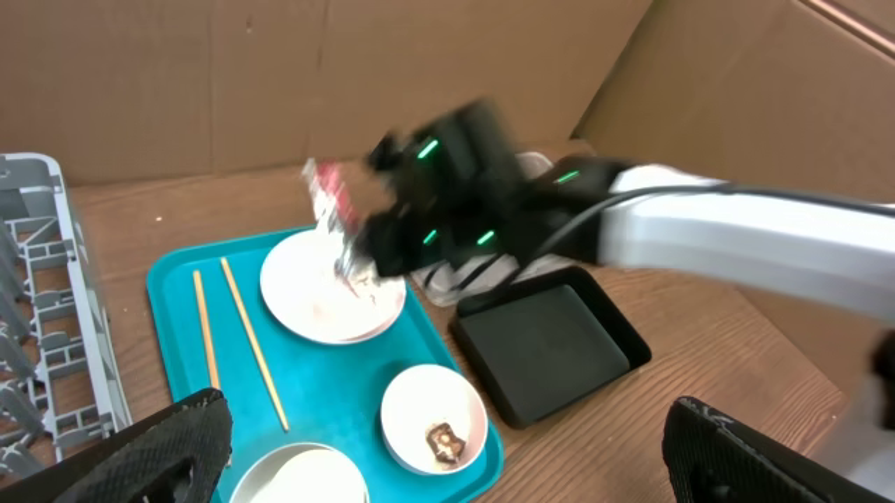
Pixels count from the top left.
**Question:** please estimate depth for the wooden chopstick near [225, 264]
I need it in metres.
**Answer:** Approximately 0.580 metres.

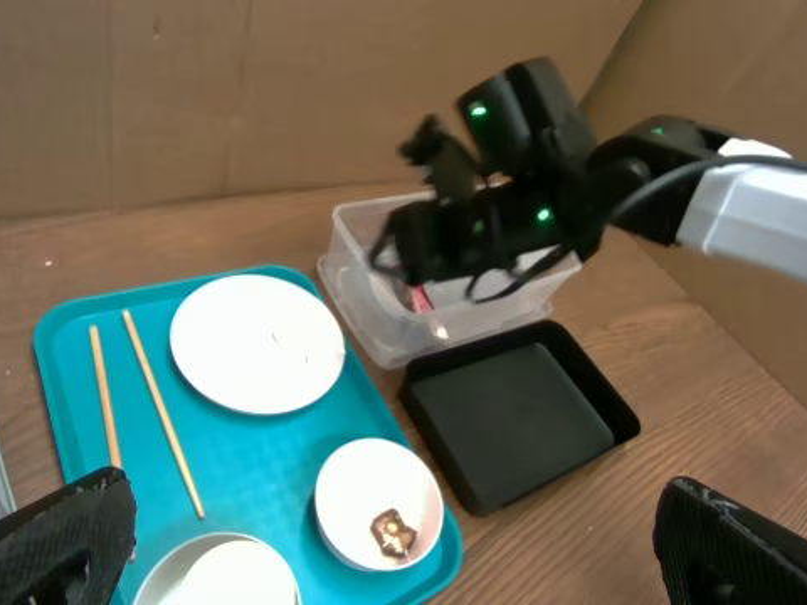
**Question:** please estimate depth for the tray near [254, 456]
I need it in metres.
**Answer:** Approximately 0.528 metres.

